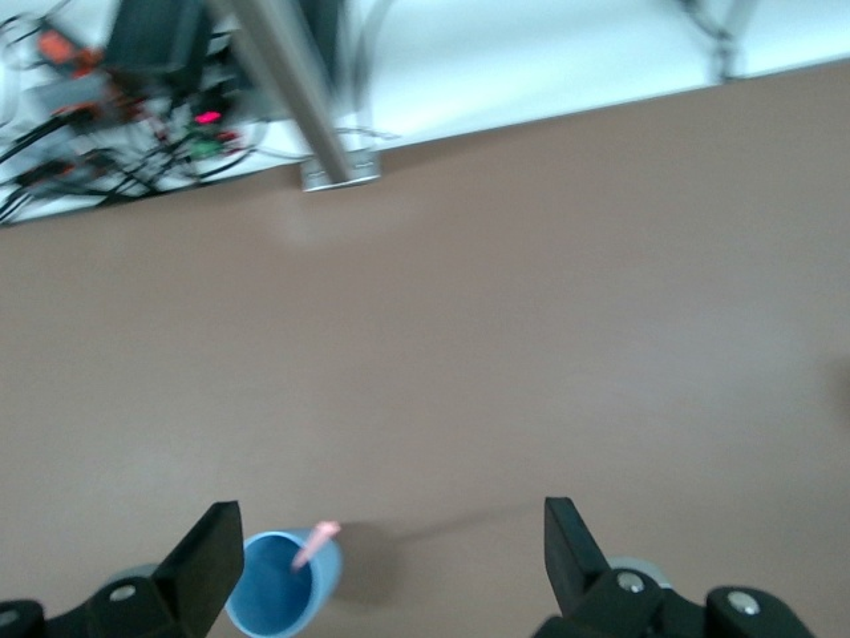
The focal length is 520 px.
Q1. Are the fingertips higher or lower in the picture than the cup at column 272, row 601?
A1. Higher

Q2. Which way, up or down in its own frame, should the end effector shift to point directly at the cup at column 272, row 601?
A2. Down

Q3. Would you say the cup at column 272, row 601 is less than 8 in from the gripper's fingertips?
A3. No

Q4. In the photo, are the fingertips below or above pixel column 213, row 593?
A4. Above

